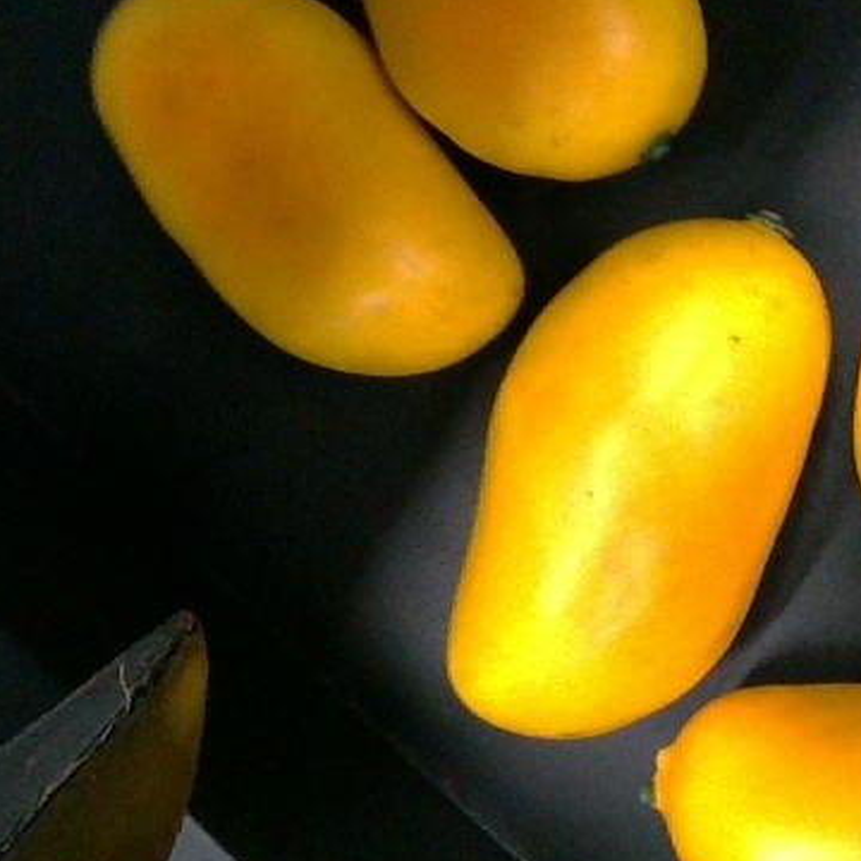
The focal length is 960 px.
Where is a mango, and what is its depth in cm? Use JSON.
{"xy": [642, 474], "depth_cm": 17.8}
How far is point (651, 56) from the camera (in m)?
0.182
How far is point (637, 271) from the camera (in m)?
0.183
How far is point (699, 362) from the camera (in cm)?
17.5
